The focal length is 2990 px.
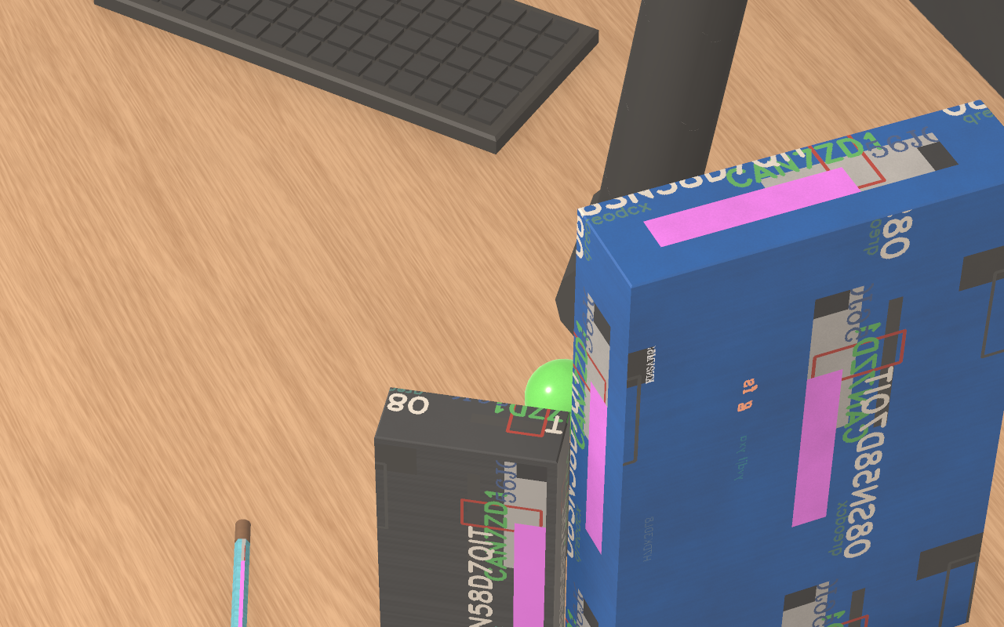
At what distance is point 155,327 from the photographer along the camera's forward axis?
1709 mm

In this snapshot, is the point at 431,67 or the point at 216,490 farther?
the point at 431,67

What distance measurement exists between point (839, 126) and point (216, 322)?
0.414m

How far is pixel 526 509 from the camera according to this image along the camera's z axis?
1406mm

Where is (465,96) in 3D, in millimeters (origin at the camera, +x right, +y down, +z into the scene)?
(-22, -134, 1840)

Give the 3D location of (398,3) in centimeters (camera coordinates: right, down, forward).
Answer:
(-6.7, -19.9, 191.5)

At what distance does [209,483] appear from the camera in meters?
1.618

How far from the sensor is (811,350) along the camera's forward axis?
135.6cm

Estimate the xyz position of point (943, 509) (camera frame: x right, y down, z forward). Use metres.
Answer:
(0.218, 0.097, 1.474)

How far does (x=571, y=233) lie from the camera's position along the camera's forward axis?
1772mm

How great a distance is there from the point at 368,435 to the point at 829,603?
11.62 inches

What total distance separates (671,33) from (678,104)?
4.0cm

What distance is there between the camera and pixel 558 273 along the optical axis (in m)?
1.745

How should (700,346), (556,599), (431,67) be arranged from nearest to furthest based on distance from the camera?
1. (700,346)
2. (556,599)
3. (431,67)

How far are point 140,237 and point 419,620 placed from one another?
0.393 m

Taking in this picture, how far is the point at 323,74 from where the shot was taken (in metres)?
1.861

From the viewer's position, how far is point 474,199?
1.794 metres

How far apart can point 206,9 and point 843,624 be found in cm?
64.3

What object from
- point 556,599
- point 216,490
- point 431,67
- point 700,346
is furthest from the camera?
point 431,67

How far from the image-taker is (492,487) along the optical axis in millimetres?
1400

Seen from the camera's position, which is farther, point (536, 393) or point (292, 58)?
point (292, 58)

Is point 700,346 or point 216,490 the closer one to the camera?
point 700,346

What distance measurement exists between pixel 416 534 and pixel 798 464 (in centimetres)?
18.6
